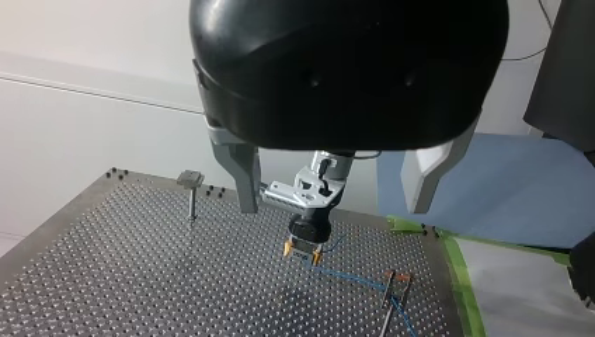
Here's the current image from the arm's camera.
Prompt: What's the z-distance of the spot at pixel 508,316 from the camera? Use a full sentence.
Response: Along the camera's viewing axis, the spot at pixel 508,316 is 0.80 meters out.

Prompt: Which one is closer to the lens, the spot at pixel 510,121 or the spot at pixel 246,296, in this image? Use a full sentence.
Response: The spot at pixel 510,121 and the spot at pixel 246,296 differ in depth, and the closer of them is the spot at pixel 246,296.

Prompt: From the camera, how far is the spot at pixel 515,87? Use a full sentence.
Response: The spot at pixel 515,87 has a depth from the camera of 1.53 meters.

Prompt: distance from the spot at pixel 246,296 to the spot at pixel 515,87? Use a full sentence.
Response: Taking depth into account, the spot at pixel 246,296 and the spot at pixel 515,87 are 1.29 meters apart.

